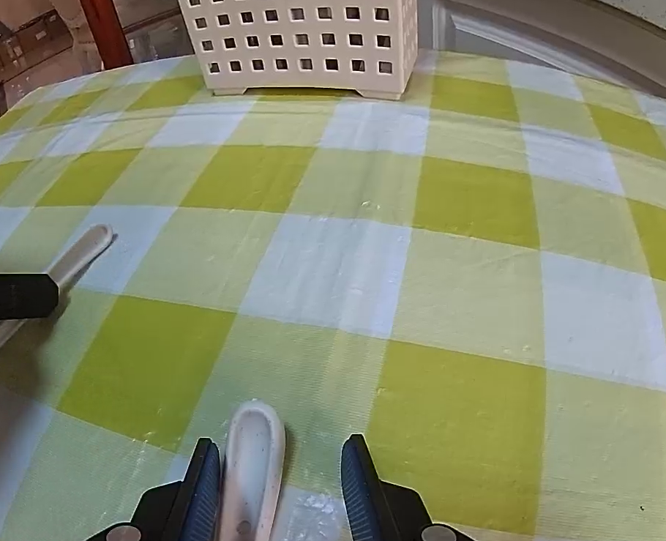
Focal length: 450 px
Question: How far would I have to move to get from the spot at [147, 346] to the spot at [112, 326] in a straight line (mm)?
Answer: 22

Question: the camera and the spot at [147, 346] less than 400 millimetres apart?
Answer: Yes.

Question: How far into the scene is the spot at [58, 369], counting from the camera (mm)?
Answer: 154

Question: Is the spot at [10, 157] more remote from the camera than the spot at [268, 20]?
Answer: Yes.

